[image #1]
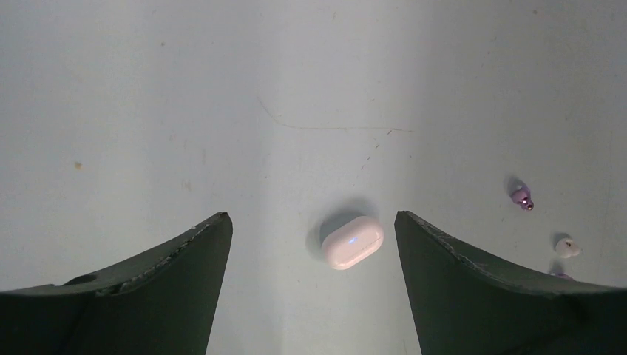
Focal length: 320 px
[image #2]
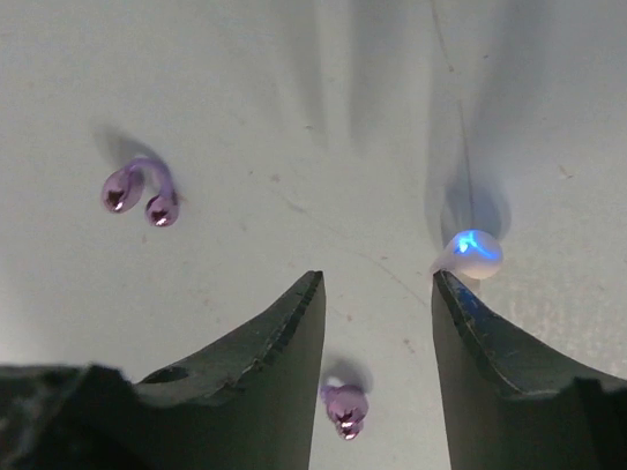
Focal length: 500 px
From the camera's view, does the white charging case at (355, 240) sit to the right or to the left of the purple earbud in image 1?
left

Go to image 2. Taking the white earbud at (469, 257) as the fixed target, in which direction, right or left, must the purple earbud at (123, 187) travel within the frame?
right

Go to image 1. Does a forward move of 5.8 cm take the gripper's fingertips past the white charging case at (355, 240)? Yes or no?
No.

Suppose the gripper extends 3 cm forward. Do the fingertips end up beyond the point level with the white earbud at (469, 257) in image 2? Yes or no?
Yes.

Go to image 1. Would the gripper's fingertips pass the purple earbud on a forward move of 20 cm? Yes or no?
Yes.

